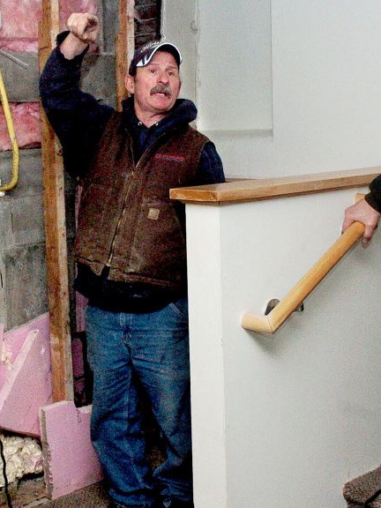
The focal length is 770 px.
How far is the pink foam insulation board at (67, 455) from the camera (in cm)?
293.9
